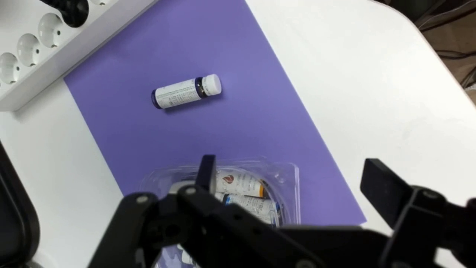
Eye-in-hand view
**What's the actual width across the loose bottle near 185,91?**
The width across the loose bottle near 185,91 works out to 1 in.

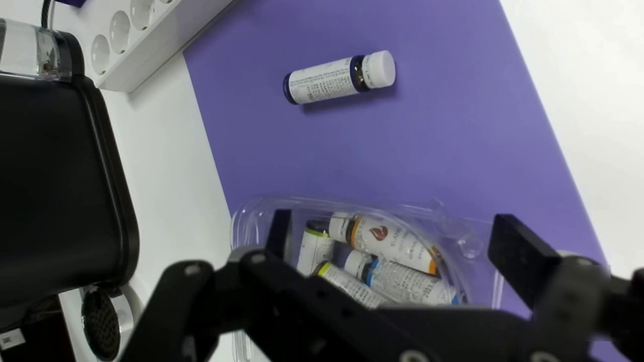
**What's the actual width across the single bottle near 340,77?**
The width across the single bottle near 340,77 works out to 1 in.

